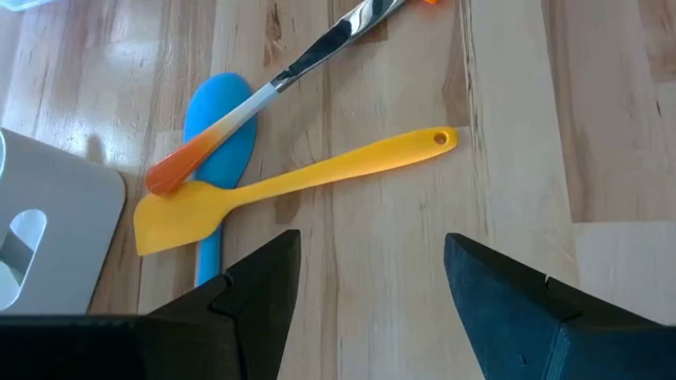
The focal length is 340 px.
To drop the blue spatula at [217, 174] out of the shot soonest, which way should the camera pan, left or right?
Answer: right
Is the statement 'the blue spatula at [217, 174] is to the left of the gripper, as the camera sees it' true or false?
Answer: true
